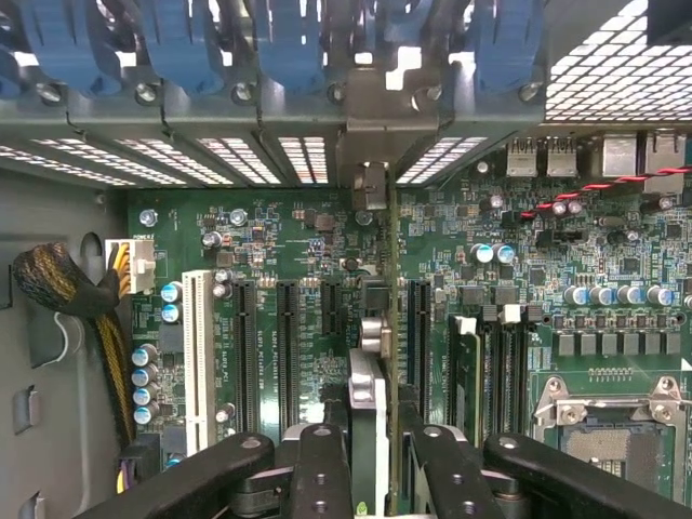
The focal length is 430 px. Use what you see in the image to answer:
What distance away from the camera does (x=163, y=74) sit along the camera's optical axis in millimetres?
80

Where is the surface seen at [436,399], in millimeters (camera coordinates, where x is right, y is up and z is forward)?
(44, -64, 203)

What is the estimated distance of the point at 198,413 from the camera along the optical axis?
0.625 feet

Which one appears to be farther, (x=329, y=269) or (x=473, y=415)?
(x=329, y=269)

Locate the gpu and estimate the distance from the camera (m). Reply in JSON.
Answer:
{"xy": [371, 330], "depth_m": 0.151}

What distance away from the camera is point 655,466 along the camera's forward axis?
8.14 inches

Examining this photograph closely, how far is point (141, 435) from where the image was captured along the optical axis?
198 millimetres

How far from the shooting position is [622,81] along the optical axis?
0.123 meters

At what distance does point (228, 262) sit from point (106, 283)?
5.6 cm

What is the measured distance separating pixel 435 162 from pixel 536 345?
115mm

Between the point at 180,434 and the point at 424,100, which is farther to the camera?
the point at 180,434

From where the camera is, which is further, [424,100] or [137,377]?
[137,377]

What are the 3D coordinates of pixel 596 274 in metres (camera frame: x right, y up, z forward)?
(0.121, -0.004, 0.203)

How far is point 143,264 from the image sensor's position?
18.1 centimetres

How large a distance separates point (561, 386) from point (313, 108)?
18.4cm

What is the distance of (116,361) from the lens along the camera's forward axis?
0.187 metres

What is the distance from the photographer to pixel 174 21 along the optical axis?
72mm

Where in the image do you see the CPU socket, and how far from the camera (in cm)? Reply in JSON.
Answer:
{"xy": [617, 431], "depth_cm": 20.5}

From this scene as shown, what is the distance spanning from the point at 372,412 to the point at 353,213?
9.9cm
